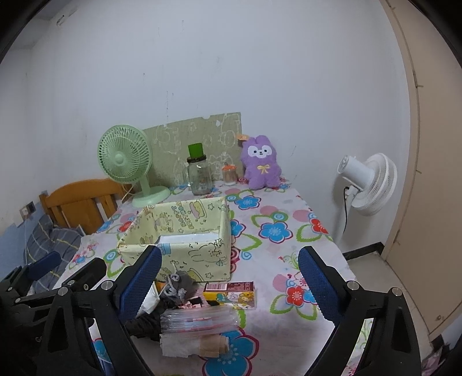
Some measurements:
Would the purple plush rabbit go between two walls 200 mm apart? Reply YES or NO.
YES
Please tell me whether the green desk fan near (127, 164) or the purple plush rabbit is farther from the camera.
the purple plush rabbit
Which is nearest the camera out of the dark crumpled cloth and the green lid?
the dark crumpled cloth
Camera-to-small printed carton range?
roughly 223 mm
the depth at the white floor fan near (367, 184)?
roughly 577 mm
